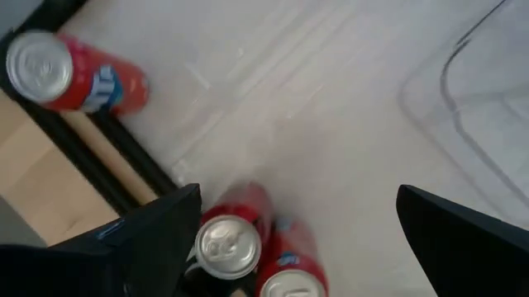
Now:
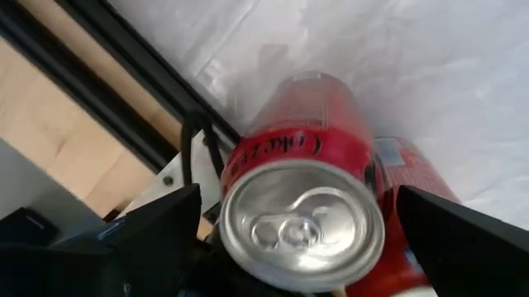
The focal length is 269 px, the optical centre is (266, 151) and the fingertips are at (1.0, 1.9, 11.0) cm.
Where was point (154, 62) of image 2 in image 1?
[150, 163]
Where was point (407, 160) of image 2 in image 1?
[293, 228]
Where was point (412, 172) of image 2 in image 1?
[294, 233]
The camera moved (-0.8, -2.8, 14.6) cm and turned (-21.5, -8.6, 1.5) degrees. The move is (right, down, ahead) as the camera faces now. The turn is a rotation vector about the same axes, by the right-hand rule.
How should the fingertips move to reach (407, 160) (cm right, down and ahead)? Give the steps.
Same point in image 1: (293, 228)
Lens distortion: small
With the camera's turn undone = (293, 228) rotated by (21.5, 8.6, -1.5) degrees = (334, 124)
Shift in x = 334 − 407 = -73 px
Pixels from centre = 334 − 266 = 68 px
Depth = (focal length × move right − pixels from centre × move ahead) ÷ shift = (269 × (-0.8) − 68 × 14.6) ÷ (-73) = (-215.2 − 992.8) ÷ (-73) = -1208 ÷ (-73) = 16.5 cm
Right of the camera = (x − centre x) × depth ÷ focal length = (407 − 266) × 16.5 ÷ 269 = 8.6 cm
Down from the camera = (y − centre y) × depth ÷ focal length = (160 − 151) × 16.5 ÷ 269 = 0.6 cm
From the fingertips = (right, down, depth) − fingertips = (8.6, 0.6, 16.5) − (1.0, 1.9, 11.0) = (7.6, -1.3, 5.5) cm
Between the fingers? no
